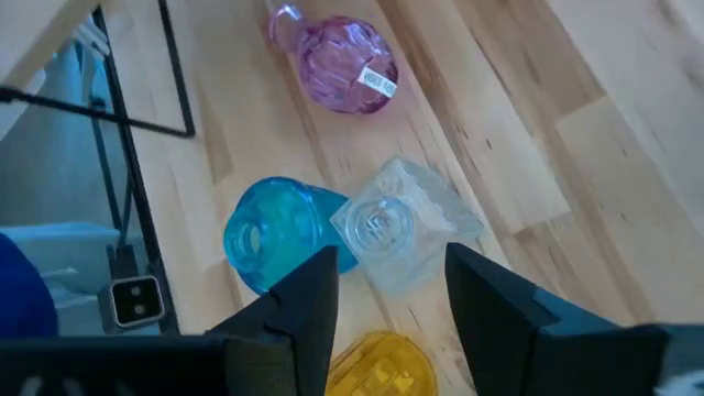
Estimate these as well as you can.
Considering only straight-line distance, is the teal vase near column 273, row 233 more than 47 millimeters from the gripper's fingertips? yes
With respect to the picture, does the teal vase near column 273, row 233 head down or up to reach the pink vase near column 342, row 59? up
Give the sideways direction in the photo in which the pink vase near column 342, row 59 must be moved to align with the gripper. right
